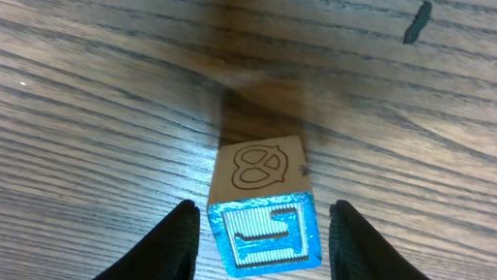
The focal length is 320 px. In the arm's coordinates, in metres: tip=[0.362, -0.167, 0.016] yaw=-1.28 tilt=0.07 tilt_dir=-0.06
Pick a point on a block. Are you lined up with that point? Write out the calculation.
Block: pixel (262, 216)
Spot straight below the gripper: (257, 217)
Error right in the image ≈ 0.001 m
Error up in the image ≈ 0.005 m
Image right, in the arm's axes = (cos(yaw), sin(yaw)) = (cos(-1.28), sin(-1.28)) = (0.287, -0.958)
Image up, in the arm's axes = (-sin(yaw), cos(yaw)) = (0.958, 0.287)
Move = error right × image right + error up × image up = 0.001 × (0.287, -0.958) + 0.005 × (0.958, 0.287) = (0.005, 0.000) m
Goal = tip + move = (0.362, -0.167) + (0.005, 0.000) = (0.367, -0.167) m
Length of the move = √(0.005² + 0.000²) = 0.005 m
Lined up (within 0.02 m)? 0.005 < 0.02, so yes
